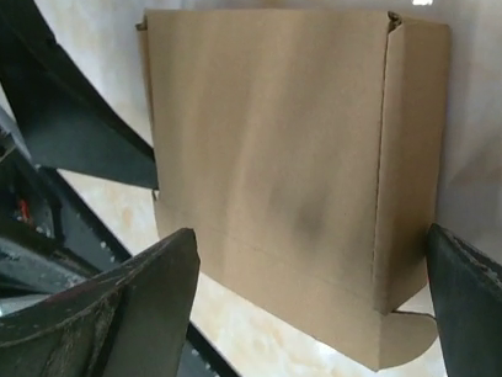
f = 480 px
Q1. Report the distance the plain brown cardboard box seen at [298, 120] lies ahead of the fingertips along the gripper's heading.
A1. 1.0 inches

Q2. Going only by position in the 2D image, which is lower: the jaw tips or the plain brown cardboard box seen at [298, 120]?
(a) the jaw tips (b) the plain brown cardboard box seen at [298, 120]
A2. (a)

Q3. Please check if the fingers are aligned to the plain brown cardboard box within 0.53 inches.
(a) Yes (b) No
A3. (b)

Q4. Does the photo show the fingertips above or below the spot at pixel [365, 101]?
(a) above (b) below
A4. (b)

